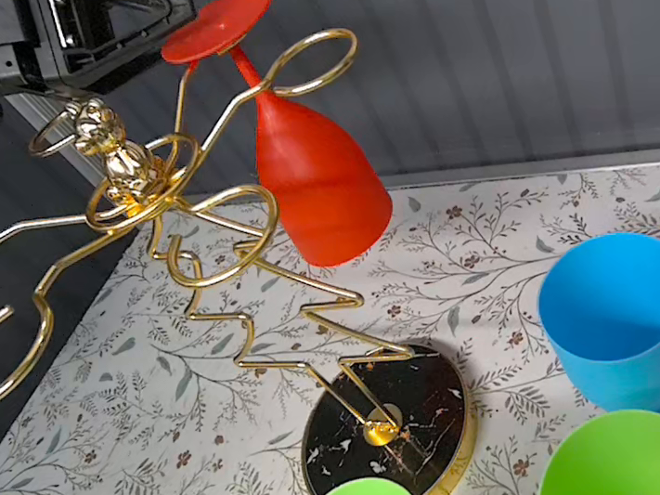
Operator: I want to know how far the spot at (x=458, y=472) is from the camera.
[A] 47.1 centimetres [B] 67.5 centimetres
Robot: A
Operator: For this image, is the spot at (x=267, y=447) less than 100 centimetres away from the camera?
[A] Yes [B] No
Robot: A
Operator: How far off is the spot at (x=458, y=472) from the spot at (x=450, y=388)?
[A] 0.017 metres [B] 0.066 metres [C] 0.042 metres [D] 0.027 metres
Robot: B
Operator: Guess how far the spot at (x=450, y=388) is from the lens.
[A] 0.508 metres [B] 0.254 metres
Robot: A
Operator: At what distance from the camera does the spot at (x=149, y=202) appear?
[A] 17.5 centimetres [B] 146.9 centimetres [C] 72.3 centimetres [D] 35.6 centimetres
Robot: D
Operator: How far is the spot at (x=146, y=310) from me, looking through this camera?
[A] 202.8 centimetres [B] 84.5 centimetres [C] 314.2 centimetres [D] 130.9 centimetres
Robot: B
